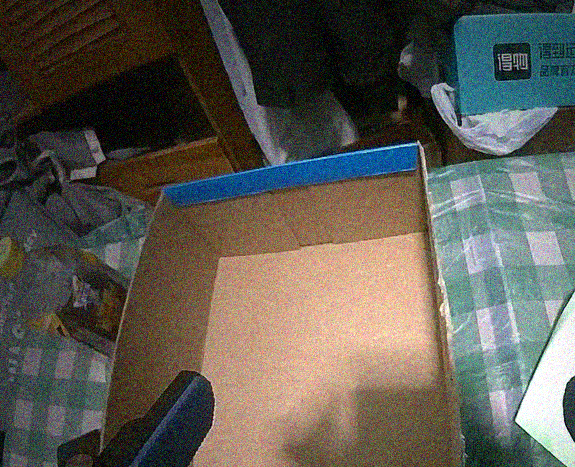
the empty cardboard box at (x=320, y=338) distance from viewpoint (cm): 35.2
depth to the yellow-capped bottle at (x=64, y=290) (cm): 30.8
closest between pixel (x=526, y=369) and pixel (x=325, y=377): pixel (x=526, y=369)
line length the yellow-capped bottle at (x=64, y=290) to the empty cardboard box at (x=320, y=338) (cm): 21.9
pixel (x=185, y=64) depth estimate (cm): 70.2
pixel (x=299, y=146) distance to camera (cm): 81.5
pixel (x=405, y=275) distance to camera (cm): 35.6
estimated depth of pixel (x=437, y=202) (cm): 37.6
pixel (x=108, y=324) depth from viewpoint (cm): 34.1
